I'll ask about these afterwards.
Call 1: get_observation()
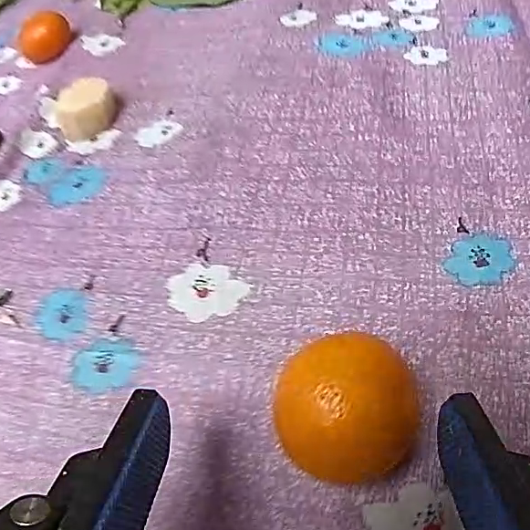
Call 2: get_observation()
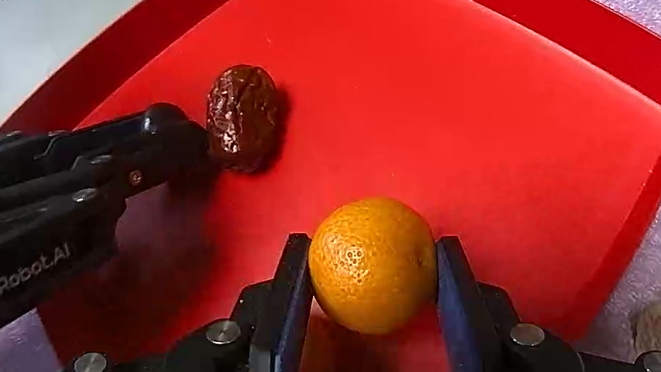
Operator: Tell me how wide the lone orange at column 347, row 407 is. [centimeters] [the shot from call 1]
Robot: About 3.3 centimetres.
